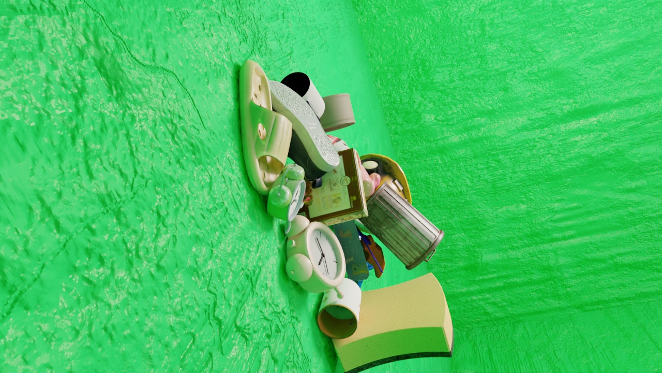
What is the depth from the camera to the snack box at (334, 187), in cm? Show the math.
Edge pixels: (338, 151), (338, 223)
Actual size across the line of sight: about 15.0 cm
Apparent size = 223 - 151 = 72 px
Focal length: about 470 px
Depth = focal length * actual size / apparent size = 470 * 15.0 / 72 = 97.9 cm
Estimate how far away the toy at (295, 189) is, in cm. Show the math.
Edge pixels: (288, 164), (293, 219)
Actual size across the line of sight: about 10.8 cm
Apparent size = sqrt((293 - 288)^2 + (219 - 164)^2) = 55 px
Depth = focal length * actual size / apparent size = 470 * 10.8 / 55 = 92.3 cm
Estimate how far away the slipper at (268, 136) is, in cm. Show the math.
Edge pixels: (255, 61), (262, 195)
Actual size across the line of sight: about 23.9 cm
Apparent size = sqrt((262 - 255)^2 + (195 - 61)^2) = 134 px
Depth = focal length * actual size / apparent size = 470 * 23.9 / 134 = 83.8 cm
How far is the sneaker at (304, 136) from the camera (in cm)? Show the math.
Edge pixels: (269, 80), (321, 176)
Actual size across the line of sight: about 22.4 cm
Apparent size = sqrt((321 - 269)^2 + (176 - 80)^2) = 109 px
Depth = focal length * actual size / apparent size = 470 * 22.4 / 109 = 96.6 cm
